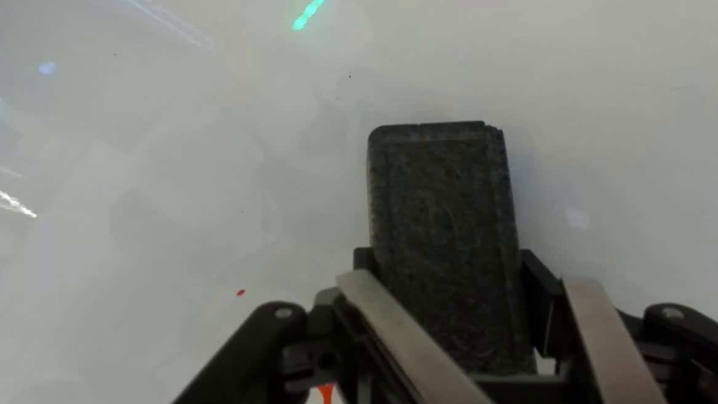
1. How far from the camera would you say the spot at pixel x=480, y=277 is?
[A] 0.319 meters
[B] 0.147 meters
B
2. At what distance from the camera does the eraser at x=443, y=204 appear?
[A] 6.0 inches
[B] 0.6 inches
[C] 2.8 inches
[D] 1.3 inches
A
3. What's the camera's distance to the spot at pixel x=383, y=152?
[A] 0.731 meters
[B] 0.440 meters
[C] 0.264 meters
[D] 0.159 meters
D
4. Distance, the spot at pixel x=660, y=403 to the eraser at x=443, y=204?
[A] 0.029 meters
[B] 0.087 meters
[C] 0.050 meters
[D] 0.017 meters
B
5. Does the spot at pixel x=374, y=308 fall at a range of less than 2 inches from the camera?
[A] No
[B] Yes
A
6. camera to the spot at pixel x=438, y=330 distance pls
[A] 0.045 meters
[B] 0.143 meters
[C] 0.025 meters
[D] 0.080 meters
B
